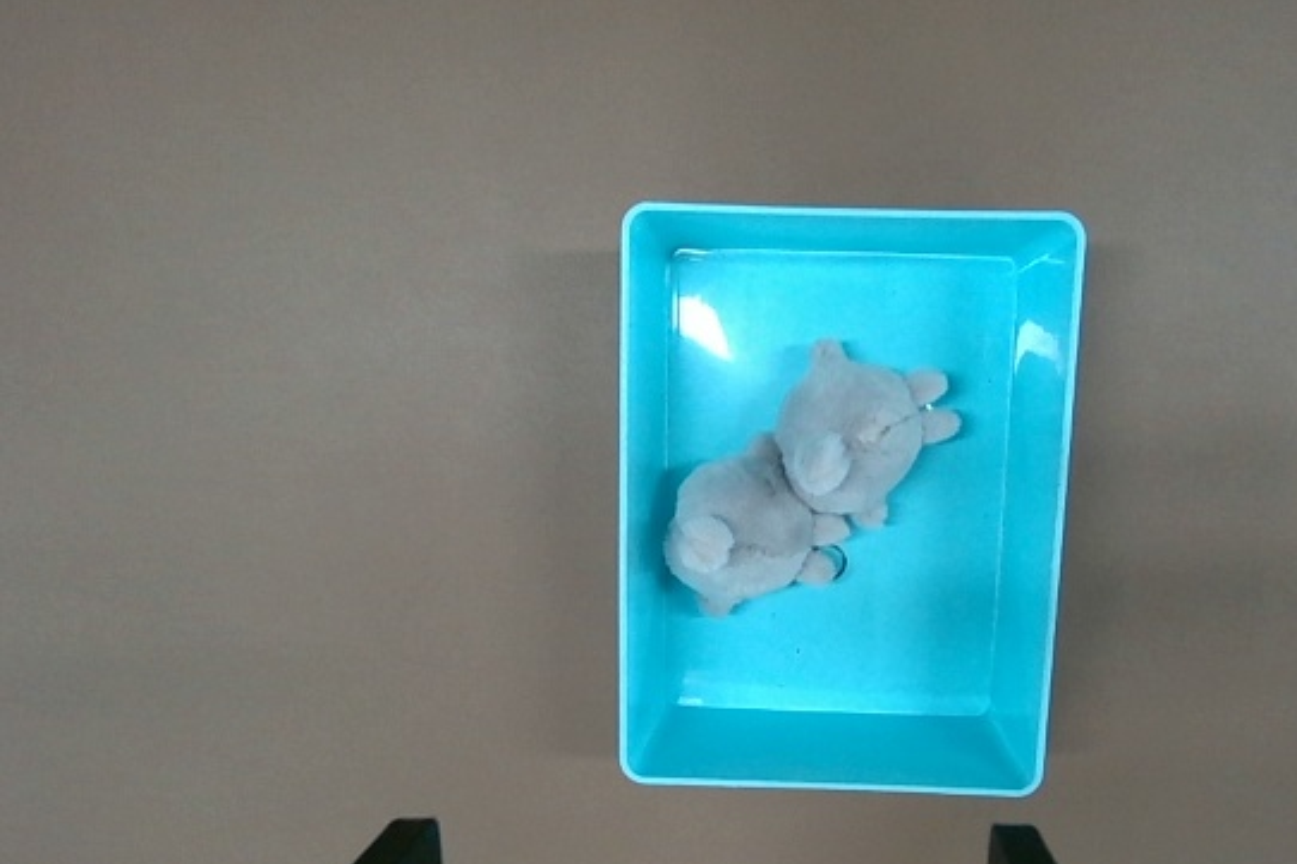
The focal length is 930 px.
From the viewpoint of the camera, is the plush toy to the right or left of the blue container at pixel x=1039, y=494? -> left
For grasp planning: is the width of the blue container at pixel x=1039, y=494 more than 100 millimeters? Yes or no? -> Yes.
